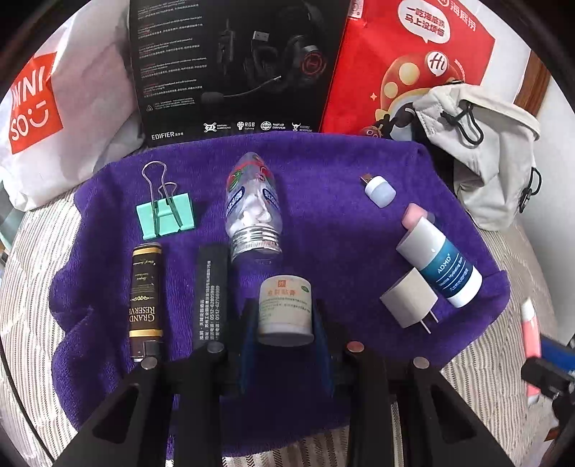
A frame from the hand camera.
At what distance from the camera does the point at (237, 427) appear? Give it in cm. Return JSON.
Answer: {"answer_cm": 8.6}
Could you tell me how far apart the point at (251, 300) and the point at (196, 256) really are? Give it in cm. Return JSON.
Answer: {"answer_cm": 5.4}
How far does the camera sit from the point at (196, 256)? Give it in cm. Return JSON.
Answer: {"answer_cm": 14.0}
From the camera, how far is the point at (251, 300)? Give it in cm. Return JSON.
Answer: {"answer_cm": 11.4}
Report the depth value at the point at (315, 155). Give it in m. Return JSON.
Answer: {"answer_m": 0.194}
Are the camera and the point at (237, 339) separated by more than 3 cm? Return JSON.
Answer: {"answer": true}
